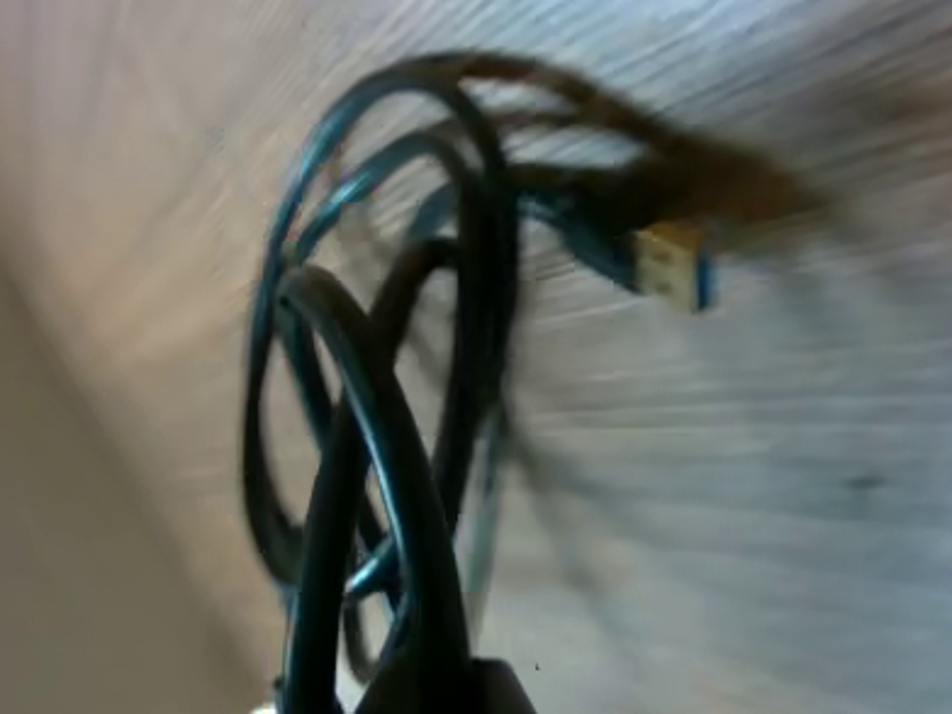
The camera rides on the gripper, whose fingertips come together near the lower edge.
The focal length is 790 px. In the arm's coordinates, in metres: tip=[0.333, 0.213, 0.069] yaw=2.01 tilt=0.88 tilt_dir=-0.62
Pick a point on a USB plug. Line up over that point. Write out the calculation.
USB plug: pixel (668, 266)
Going straight down, the gripper lands at: (793, 380)
Error right in the picture ≈ -0.025 m
Error up in the picture ≈ 0.013 m
Picture right, in the arm's axes = (cos(yaw), sin(yaw)) = (cos(2.01), sin(2.01)) = (-0.425, 0.905)
Picture up, in the arm's axes = (-sin(yaw), cos(yaw)) = (-0.905, -0.425)
Move = error right × picture right + error up × picture up = -0.025 × (-0.425, 0.905) + 0.013 × (-0.905, -0.425) = (-0.001, -0.028) m
New position = tip + move = (0.333, 0.213) + (-0.001, -0.028) = (0.332, 0.185) m
Distance to move = √((-0.001)² + (-0.028)²) = 0.028 m
Lined up before moving (within 0.02 m)? 0.028 ≥ 0.02, so no
